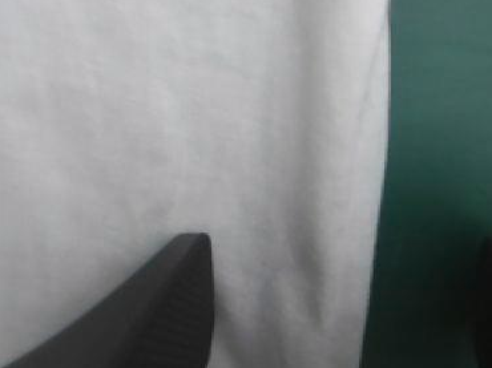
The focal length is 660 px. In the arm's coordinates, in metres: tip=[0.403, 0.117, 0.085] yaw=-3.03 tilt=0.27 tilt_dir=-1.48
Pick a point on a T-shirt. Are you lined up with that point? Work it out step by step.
T-shirt: pixel (149, 0)
Going straight down, the gripper lands at: (343, 282)
Error right in the picture ≈ -0.035 m
Error up in the picture ≈ 0.051 m
Picture right, in the arm's axes = (cos(yaw), sin(yaw)) = (cos(-3.03), sin(-3.03)) = (-0.994, -0.111)
Picture up, in the arm's axes = (-sin(yaw), cos(yaw)) = (0.111, -0.994)
Move = error right × picture right + error up × picture up = -0.035 × (-0.994, -0.111) + 0.051 × (0.111, -0.994) = (0.040, -0.047) m
Target = tip + move = (0.403, 0.117) + (0.040, -0.047) = (0.443, 0.070) m
Distance to move = √(0.040² + (-0.047)²) = 0.062 m
Lined up (within 0.02 m)? 0.062 ≥ 0.02, so no
